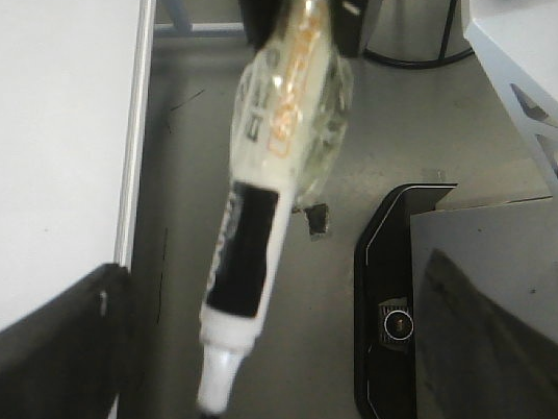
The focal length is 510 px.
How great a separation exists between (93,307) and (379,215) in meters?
0.958

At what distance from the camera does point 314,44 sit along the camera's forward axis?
11.1 centimetres

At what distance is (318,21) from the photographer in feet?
0.361

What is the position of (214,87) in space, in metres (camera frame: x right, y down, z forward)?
(-0.149, -0.284, 1.173)

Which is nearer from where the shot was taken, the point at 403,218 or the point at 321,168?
the point at 321,168

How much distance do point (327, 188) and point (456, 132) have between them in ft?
1.005

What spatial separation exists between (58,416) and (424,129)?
111.4 cm

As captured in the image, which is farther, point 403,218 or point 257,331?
point 403,218

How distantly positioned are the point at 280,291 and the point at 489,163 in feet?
1.711

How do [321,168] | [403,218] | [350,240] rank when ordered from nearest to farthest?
1. [321,168]
2. [403,218]
3. [350,240]

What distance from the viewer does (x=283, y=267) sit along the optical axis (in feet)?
3.567

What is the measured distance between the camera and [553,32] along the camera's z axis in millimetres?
387

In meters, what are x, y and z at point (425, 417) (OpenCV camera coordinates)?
(0.222, 0.314, 0.795)

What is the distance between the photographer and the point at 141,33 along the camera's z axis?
1.560ft

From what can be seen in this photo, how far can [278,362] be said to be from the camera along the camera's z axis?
3.455 ft

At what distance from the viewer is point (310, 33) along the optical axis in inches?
4.36

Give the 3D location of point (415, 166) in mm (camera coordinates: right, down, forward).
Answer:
(297, -94, 1105)

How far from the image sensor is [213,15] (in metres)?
1.176

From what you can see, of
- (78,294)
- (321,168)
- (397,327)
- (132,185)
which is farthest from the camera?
(397,327)

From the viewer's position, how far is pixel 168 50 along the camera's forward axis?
1.194 metres

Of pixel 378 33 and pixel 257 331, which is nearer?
pixel 257 331

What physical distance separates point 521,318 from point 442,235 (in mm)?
205

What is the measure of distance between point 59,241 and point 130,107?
0.451 feet
